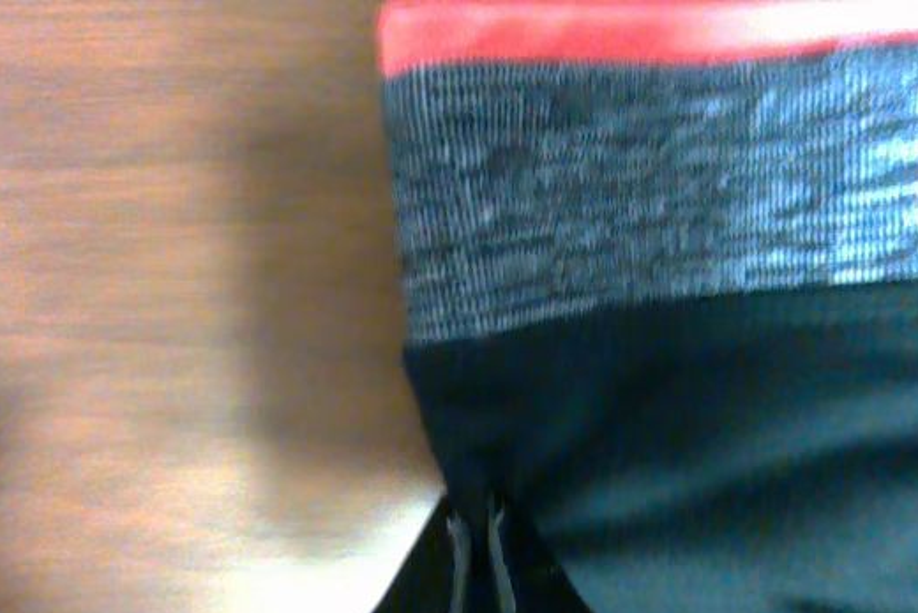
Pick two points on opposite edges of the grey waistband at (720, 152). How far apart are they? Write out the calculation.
Actual span ≈ 3.9 cm
Edge pixels: (712, 67), (735, 292)
Span in the image = √((735 − 712)² + (292 − 67)²) = 226 px
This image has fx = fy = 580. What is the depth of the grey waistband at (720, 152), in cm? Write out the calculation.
Depth = focal length × actual span ÷ span in the image = 580 × 3.9 ÷ 226 = 10.0 cm
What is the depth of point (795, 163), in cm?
10.0
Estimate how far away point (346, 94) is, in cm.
9.7
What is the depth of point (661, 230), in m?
0.101
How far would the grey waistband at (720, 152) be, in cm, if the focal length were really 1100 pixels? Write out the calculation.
Depth = focal length × actual span ÷ span in the image = 1100 × 3.9 ÷ 226 = 19.0 cm
